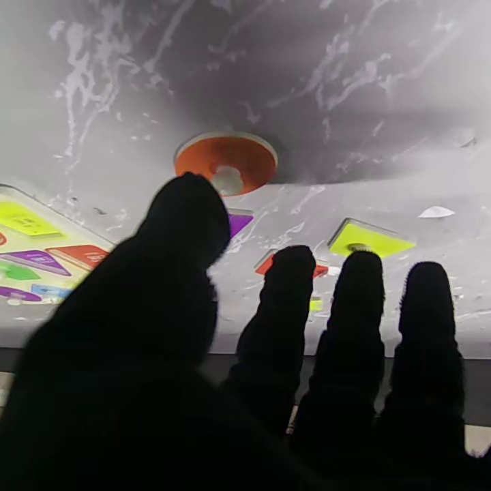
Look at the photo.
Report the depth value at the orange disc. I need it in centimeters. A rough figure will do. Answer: 16 cm
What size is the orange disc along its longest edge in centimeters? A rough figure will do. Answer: 5 cm
